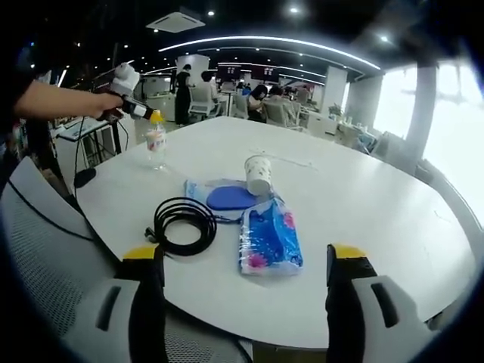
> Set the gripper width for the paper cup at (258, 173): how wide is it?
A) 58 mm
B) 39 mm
A
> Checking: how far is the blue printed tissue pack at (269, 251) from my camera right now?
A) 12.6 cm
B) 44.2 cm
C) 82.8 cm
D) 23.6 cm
D
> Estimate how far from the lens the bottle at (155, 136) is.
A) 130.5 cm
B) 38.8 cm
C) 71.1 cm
B
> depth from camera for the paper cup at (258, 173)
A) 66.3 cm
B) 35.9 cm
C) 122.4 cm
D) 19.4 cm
B
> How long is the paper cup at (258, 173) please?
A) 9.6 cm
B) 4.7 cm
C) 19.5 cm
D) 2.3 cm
A
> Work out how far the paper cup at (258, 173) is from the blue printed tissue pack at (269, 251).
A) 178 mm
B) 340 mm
A
